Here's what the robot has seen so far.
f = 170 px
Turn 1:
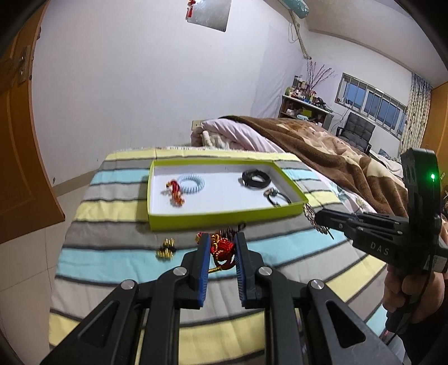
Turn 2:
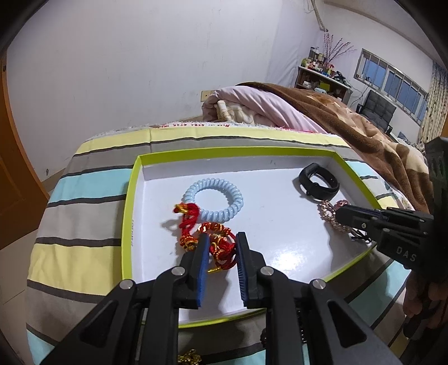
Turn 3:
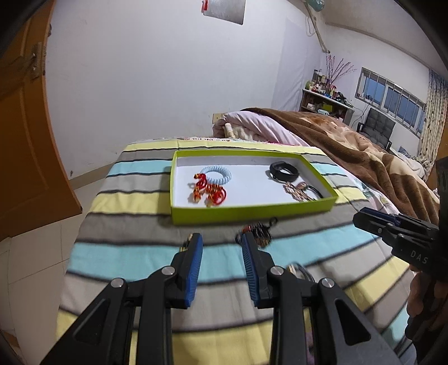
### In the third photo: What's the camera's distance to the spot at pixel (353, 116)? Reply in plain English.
175.1 centimeters.

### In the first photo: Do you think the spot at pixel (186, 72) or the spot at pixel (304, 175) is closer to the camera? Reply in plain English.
That's the spot at pixel (304, 175).

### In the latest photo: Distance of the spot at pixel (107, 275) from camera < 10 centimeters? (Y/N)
N

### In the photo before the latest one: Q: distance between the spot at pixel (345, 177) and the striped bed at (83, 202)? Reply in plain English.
Around 34.5 centimeters.

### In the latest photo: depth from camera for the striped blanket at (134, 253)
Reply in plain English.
The camera is 17.8 centimeters from the striped blanket at (134, 253).

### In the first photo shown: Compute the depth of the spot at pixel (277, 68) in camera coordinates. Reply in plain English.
It's roughly 167.5 centimeters from the lens.

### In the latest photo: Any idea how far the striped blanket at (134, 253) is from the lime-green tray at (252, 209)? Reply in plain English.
Just about 15.7 centimeters.

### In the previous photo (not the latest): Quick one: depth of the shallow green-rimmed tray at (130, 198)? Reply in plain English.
Somewhere near 12.3 centimeters.

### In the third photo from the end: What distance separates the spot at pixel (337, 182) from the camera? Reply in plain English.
That's 56.9 centimeters.

